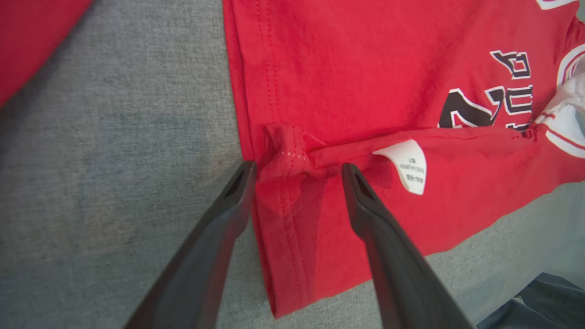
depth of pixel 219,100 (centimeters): 10.4
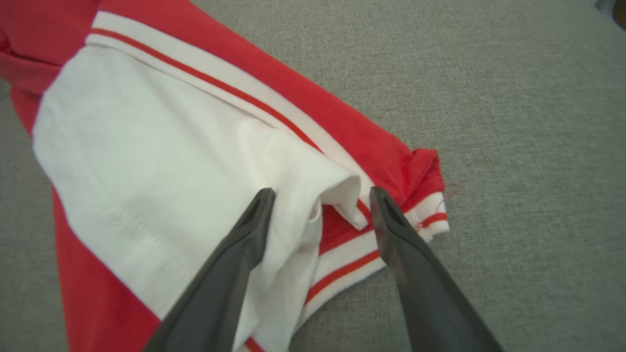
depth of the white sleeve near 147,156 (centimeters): 13.4
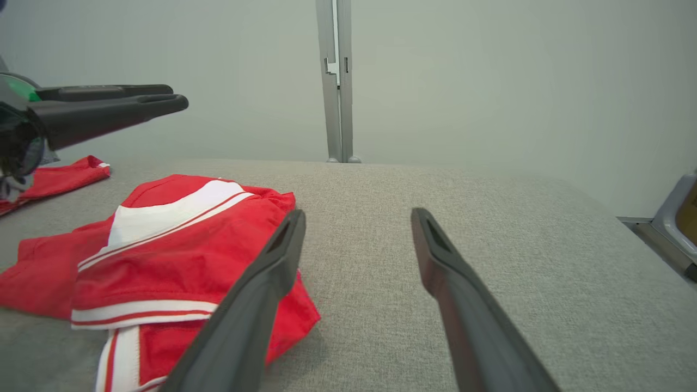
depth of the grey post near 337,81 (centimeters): 63.4
